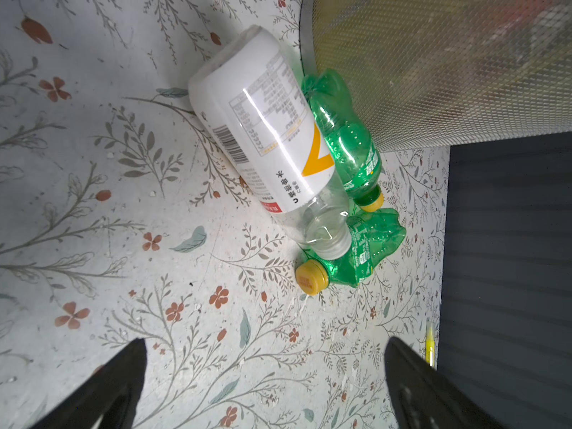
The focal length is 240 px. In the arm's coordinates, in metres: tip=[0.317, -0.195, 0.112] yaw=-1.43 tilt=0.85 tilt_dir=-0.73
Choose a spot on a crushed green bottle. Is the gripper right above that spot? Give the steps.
Crushed green bottle: at (375, 237)
Spot straight below the gripper: (169, 297)
Gap right in the picture ≈ 0.216 m
Gap up in the picture ≈ 0.033 m
Picture right, in the arm's axes = (cos(yaw), sin(yaw)) = (cos(-1.43), sin(-1.43)) = (0.140, -0.990)
Picture up, in the arm's axes = (-sin(yaw), cos(yaw)) = (0.990, 0.140)
Move = gap right × picture right + gap up × picture up = 0.216 × (0.140, -0.990) + 0.033 × (0.990, 0.140) = (0.063, -0.209) m
New position = tip + move = (0.317, -0.195) + (0.063, -0.209) = (0.380, -0.404) m
Length of the move = √(0.063² + (-0.209)²) = 0.218 m
Lined up (within 0.02 m)? 0.218 ≥ 0.02, so no
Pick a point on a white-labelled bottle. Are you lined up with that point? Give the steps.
White-labelled bottle: at (266, 137)
Spot straight below the gripper: (169, 297)
Gap right in the picture ≈ 0.033 m
Gap up in the picture ≈ 0.096 m
Picture right, in the arm's axes = (cos(yaw), sin(yaw)) = (cos(-1.43), sin(-1.43)) = (0.140, -0.990)
Picture up, in the arm's axes = (-sin(yaw), cos(yaw)) = (0.990, 0.140)
Move = gap right × picture right + gap up × picture up = 0.033 × (0.140, -0.990) + 0.096 × (0.990, 0.140) = (0.100, -0.019) m
New position = tip + move = (0.317, -0.195) + (0.100, -0.019) = (0.417, -0.214) m
Length of the move = √(0.100² + (-0.019)²) = 0.102 m
Lined up (within 0.02 m)? 0.102 ≥ 0.02, so no
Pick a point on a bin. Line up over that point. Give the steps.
Bin: at (440, 74)
Spot straight below the gripper: (169, 297)
Gap right in the picture ≈ 0.152 m
Gap up in the picture ≈ 0.150 m
Picture right, in the arm's axes = (cos(yaw), sin(yaw)) = (cos(-1.43), sin(-1.43)) = (0.140, -0.990)
Picture up, in the arm's axes = (-sin(yaw), cos(yaw)) = (0.990, 0.140)
Move = gap right × picture right + gap up × picture up = 0.152 × (0.140, -0.990) + 0.150 × (0.990, 0.140) = (0.170, -0.129) m
New position = tip + move = (0.317, -0.195) + (0.170, -0.129) = (0.487, -0.324) m
Length of the move = √(0.170² + (-0.129)²) = 0.213 m
Lined up already (within 0.02 m)? 0.213 ≥ 0.02, so no
